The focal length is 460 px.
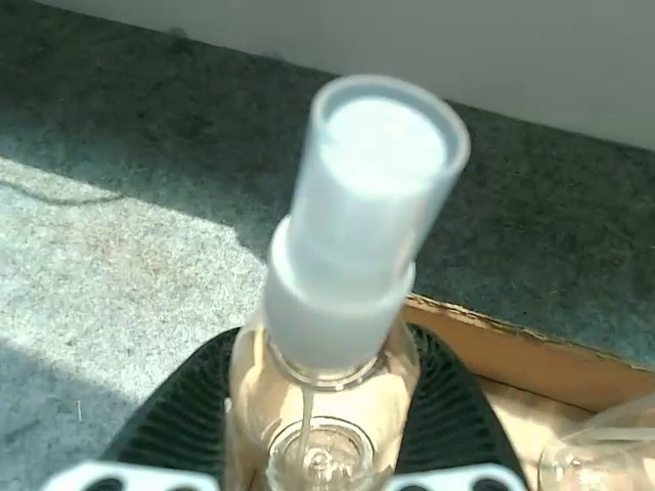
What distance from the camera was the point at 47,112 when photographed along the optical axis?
9.74 inches

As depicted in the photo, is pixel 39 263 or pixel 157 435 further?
pixel 39 263

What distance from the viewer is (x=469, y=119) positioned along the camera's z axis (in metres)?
0.249

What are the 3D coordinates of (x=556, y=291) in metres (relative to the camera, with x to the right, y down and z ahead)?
(0.094, 0.019, 0.200)

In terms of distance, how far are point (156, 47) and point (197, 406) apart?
248mm

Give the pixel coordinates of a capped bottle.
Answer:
(353, 257)

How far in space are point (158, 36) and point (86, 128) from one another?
7.7 cm

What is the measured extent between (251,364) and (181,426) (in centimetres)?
2.2

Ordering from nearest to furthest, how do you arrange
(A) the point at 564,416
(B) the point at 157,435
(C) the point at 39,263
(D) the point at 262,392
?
(B) the point at 157,435
(D) the point at 262,392
(A) the point at 564,416
(C) the point at 39,263

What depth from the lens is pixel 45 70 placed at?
263mm

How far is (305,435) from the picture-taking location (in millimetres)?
107

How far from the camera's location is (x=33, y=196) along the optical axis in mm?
221

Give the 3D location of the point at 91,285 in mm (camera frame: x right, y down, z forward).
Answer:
(-106, 17, 199)

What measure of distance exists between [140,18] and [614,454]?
1.030 feet

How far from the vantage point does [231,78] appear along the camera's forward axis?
0.262m

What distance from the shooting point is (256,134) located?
242mm

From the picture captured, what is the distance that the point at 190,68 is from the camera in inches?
10.44

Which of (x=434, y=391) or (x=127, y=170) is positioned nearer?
(x=434, y=391)
